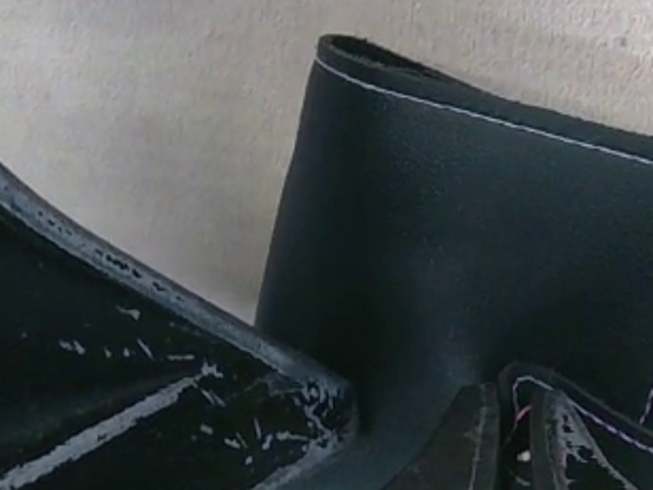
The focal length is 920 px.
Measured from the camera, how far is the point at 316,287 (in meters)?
0.169

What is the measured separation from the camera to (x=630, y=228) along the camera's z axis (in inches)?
5.64

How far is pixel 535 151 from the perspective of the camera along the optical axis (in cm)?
14.8

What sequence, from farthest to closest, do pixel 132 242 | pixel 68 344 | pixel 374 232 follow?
pixel 132 242
pixel 374 232
pixel 68 344

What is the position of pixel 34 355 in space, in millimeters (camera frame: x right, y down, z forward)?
(-36, 14, 128)

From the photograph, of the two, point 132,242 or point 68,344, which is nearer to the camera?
point 68,344

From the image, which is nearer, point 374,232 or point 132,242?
point 374,232

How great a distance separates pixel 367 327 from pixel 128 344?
4.5 centimetres

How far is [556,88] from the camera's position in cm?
15.4

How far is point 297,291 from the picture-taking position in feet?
0.564

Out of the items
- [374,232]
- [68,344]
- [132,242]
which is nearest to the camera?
[68,344]

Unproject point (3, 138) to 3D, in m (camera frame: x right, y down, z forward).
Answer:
(-0.065, -0.022, 0.209)

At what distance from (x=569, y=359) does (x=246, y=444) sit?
0.054m

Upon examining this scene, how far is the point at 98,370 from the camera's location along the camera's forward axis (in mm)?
134

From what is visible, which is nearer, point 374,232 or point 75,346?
point 75,346

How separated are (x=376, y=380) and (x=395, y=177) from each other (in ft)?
0.122

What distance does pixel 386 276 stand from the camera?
0.531 ft

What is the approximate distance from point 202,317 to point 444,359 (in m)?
0.043

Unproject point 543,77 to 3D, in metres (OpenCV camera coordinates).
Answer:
(0.037, -0.029, 0.154)

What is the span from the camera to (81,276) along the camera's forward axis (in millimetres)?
130

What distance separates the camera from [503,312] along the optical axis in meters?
0.154

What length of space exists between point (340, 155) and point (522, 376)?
4.9cm

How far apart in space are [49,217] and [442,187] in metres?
0.062
